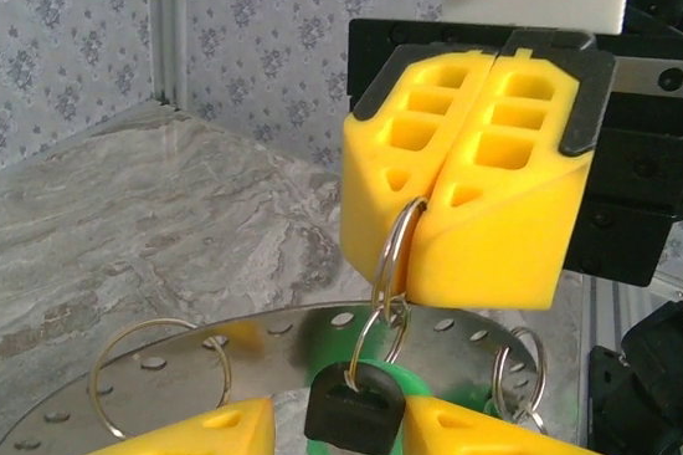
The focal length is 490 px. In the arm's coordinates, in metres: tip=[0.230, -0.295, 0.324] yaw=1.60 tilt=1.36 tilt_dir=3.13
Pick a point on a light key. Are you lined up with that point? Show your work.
Light key: pixel (355, 413)
Where the gripper would land if it went straight down: (337, 425)
Gap right in the image: about 0.003 m
Gap up in the image: about 0.002 m
Image right, in the arm's axes = (cos(yaw), sin(yaw)) = (cos(1.60), sin(1.60)) = (-0.029, 1.000)
Image up, in the arm's axes = (-sin(yaw), cos(yaw)) = (-1.000, -0.029)
Move = gap right * image right + gap up * image up = 0.003 * (-0.029, 1.000) + 0.002 * (-1.000, -0.029) = (-0.002, 0.003) m
Target = tip + move = (0.230, -0.295) + (-0.002, 0.003) = (0.228, -0.292) m
Length of the move = sqrt((-0.002)^2 + 0.003^2) = 0.004 m
Lined up (within 0.02 m)? 0.004 < 0.02, so yes
